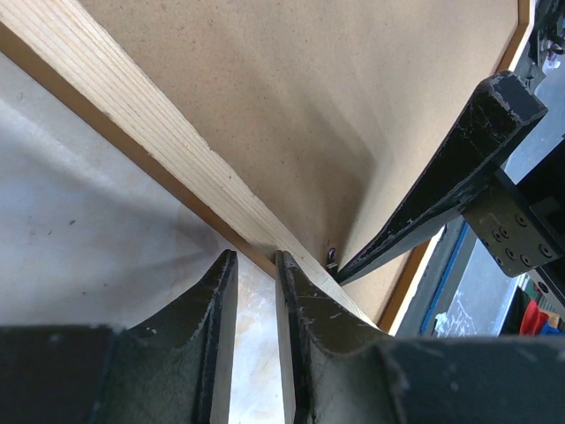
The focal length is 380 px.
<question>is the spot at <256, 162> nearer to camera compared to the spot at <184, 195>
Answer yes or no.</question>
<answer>no</answer>
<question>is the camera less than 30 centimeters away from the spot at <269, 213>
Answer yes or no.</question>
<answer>yes</answer>
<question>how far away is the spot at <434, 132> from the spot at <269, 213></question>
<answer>~17.7 centimeters</answer>
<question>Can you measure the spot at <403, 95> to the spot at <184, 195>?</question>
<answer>15.5 centimeters or so.</answer>
